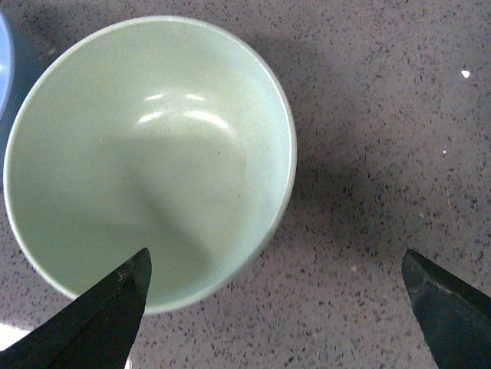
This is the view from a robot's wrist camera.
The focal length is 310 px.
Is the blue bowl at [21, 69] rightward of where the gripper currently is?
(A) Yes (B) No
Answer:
B
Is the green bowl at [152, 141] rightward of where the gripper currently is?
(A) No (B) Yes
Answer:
A
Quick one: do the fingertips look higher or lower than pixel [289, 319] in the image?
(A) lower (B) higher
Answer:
B
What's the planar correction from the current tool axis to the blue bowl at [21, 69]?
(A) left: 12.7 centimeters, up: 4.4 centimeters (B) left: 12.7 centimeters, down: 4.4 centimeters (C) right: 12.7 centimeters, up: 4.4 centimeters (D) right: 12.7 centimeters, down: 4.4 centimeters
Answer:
A
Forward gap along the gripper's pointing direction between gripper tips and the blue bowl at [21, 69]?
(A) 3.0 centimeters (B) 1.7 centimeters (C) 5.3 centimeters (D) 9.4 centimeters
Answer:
D
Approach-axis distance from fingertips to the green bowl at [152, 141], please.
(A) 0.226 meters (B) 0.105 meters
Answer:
B
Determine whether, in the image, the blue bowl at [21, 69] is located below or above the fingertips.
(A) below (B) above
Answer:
B
